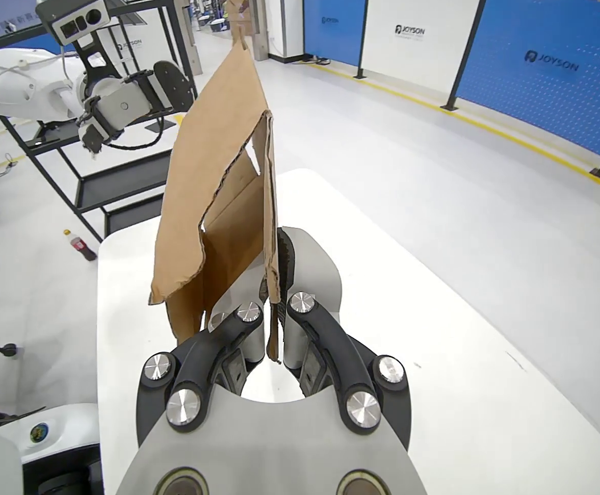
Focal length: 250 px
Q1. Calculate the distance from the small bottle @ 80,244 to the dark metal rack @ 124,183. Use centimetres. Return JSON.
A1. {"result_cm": 42.1}

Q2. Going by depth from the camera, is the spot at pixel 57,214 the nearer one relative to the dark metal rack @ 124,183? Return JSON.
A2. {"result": false}

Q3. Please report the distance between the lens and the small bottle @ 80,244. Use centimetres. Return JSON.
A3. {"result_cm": 128.5}

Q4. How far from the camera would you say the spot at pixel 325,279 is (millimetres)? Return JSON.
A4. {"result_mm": 98}

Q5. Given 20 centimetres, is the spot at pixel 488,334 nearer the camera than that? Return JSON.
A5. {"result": false}

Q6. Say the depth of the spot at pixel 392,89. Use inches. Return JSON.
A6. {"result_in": 118.0}

